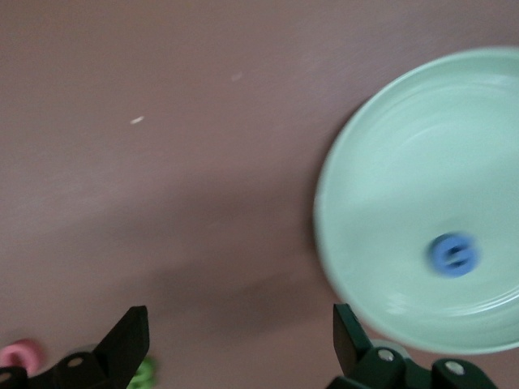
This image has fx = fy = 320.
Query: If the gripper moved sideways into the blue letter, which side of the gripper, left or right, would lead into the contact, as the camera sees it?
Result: right
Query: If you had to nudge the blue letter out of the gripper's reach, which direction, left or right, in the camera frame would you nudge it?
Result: right
